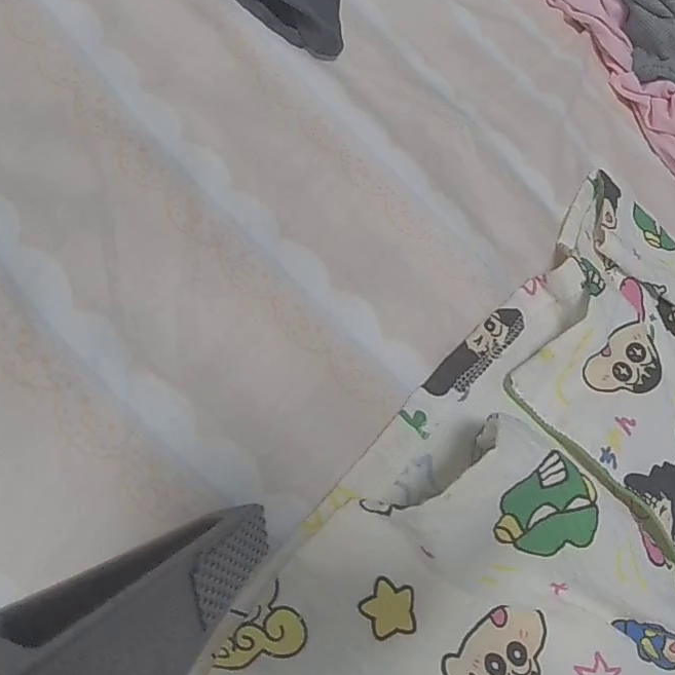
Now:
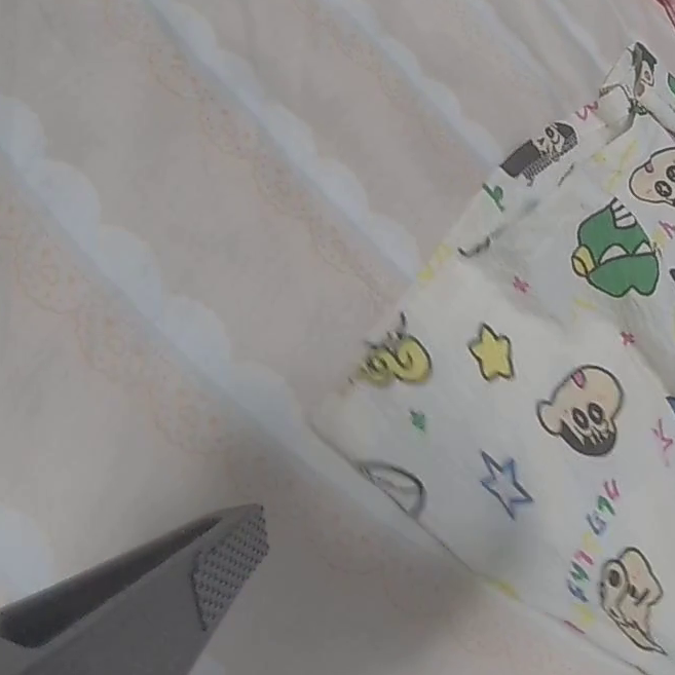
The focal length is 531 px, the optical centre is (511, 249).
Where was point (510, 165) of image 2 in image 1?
[435, 382]
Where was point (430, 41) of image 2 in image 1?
[342, 239]
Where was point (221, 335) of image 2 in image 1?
hidden
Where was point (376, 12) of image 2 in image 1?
[274, 212]
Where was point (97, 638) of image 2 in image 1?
on the gripper
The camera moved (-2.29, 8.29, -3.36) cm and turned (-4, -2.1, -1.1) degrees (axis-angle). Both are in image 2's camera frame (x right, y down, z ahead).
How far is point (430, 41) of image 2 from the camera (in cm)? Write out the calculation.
Same point in image 1: (342, 239)
Lens distortion: too large to triangulate
Estimated depth ≈ 25.4 cm
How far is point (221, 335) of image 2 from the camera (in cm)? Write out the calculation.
Same point in image 1: hidden, so can't triangulate
Estimated depth ≈ 14.6 cm
